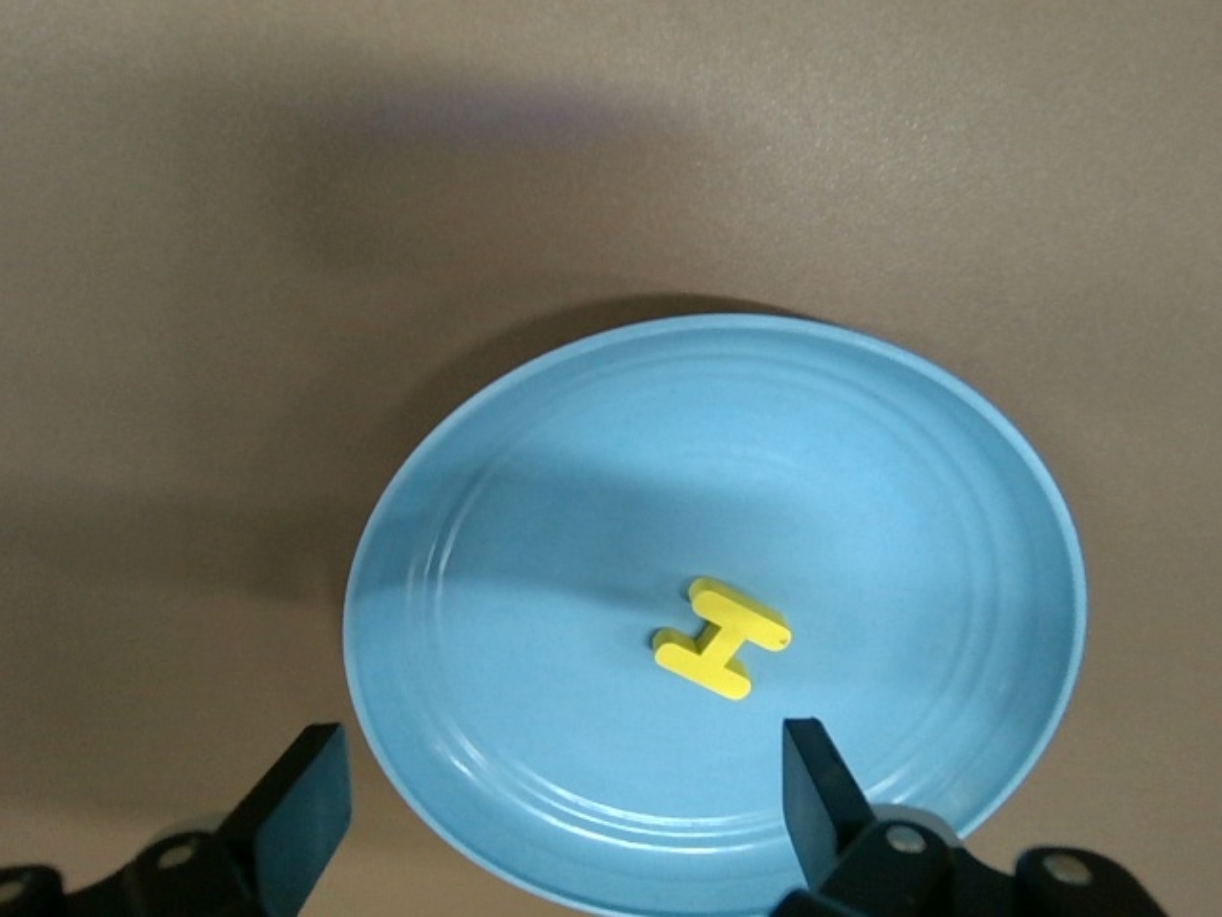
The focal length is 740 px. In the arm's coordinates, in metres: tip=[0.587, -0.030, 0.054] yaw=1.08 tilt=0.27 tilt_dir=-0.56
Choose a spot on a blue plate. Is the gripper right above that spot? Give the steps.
Blue plate: pixel (575, 537)
Where the gripper would land: (579, 601)
Gap right in the image ≈ -0.001 m
Gap up in the image ≈ 0.020 m
Image right, in the arm's axes = (cos(yaw), sin(yaw)) = (cos(1.08), sin(1.08)) = (0.471, 0.882)
Image up, in the arm's axes = (-sin(yaw), cos(yaw)) = (-0.882, 0.471)
Move = gap right * image right + gap up * image up = -0.001 * (0.471, 0.882) + 0.020 * (-0.882, 0.471) = (-0.018, 0.009) m
Target = tip + move = (0.587, -0.030) + (-0.018, 0.009) = (0.569, -0.021) m
Length of the move = sqrt((-0.018)^2 + 0.009^2) = 0.02012 m
Lined up (within 0.02 m)? 0.02012 >= 0.02, so no
